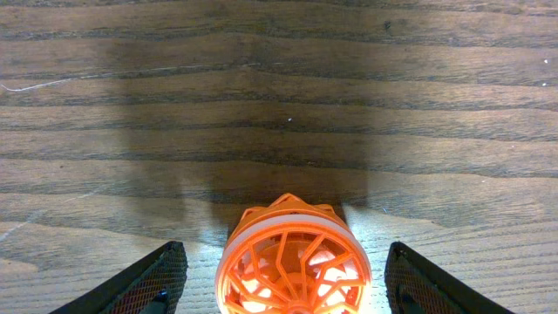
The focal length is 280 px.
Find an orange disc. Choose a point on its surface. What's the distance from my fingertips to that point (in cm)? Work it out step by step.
Where the fingertips would meet: at (278, 257), depth ≈ 9.5 cm
Orange disc: at (293, 270), depth ≈ 8.6 cm
Ahead = object depth − fingertip depth = 8.6 − 9.5 = -0.9 cm
Right of the fingertips ≈ 0.5 cm
Down from the fingertips ≈ 0.1 cm
Total distance = √(ahead² + right² + down²) = √((-0.9)² + 0.5² + 0.1²) = 1.0 cm
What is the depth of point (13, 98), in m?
0.10
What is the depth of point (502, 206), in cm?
11.5
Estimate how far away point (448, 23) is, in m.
0.10
